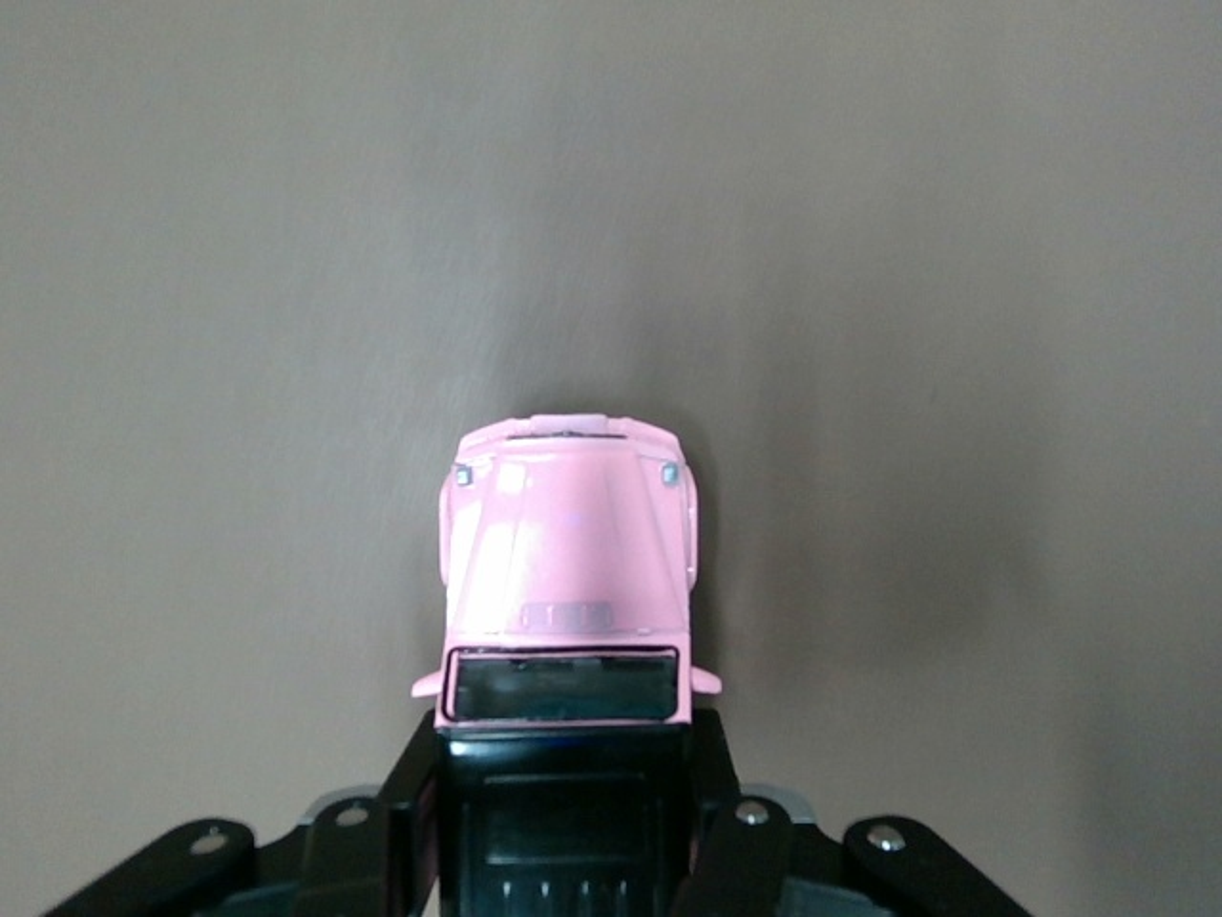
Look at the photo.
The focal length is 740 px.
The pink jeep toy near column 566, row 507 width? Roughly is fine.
Side to side, the width of the pink jeep toy near column 566, row 507 is about 47 millimeters.

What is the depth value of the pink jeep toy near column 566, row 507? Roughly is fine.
From the lens, the pink jeep toy near column 566, row 507 is about 133 millimeters away.

